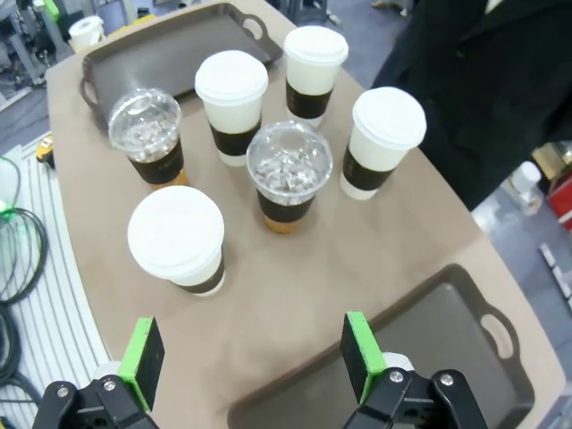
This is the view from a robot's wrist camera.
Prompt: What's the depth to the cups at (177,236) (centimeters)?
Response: Approximately 27.3 centimeters

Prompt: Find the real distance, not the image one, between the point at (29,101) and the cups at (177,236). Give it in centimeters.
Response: Approximately 238.7 centimeters

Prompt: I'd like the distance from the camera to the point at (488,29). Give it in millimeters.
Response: Approximately 347 millimeters

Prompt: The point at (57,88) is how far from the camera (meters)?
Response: Approximately 0.563 meters

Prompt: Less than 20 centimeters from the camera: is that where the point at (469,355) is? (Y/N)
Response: N

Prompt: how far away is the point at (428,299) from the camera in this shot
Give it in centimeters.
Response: Approximately 43.1 centimeters

